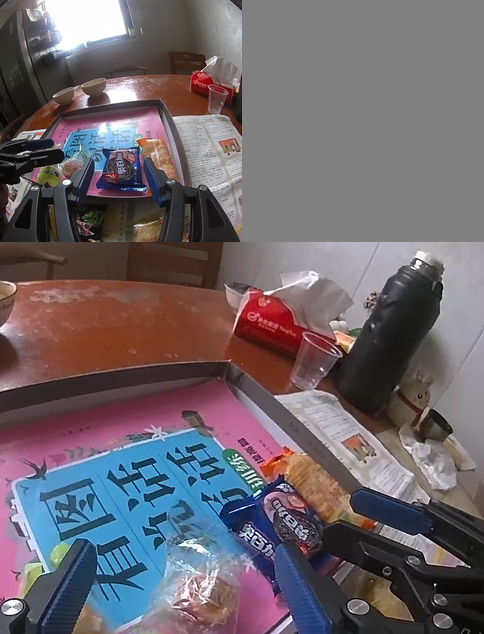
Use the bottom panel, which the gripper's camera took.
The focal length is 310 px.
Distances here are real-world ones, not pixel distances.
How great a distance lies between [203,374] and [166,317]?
0.806 feet

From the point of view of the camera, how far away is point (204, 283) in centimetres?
119.7

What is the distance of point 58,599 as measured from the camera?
68 millimetres

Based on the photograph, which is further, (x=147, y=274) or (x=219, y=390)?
(x=147, y=274)

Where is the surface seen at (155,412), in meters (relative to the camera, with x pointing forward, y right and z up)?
(0.262, -0.075, 0.023)

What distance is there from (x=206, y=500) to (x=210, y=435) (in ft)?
0.236

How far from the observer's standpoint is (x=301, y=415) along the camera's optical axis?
39.2 cm

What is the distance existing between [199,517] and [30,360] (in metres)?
0.255

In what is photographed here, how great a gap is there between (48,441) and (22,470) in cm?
3.3

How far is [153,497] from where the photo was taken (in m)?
0.198

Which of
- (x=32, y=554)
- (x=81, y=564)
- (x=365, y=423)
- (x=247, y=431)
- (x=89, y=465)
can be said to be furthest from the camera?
(x=365, y=423)

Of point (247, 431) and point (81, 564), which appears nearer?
point (81, 564)

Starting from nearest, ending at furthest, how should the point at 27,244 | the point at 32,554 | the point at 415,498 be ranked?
the point at 32,554
the point at 415,498
the point at 27,244

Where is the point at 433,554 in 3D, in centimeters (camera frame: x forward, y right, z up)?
(30.0, 23.5, -12.9)

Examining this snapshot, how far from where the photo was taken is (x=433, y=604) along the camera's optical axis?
0.092 meters

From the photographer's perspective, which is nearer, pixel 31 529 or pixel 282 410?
pixel 31 529

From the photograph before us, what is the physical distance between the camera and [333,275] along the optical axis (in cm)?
90.5

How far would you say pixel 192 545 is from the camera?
150 millimetres

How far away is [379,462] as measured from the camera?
0.397 m

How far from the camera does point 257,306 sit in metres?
0.502

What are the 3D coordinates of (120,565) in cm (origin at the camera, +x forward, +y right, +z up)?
(15.3, -6.6, -7.2)

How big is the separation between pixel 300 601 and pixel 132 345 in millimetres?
371

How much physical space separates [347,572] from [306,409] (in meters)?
0.265
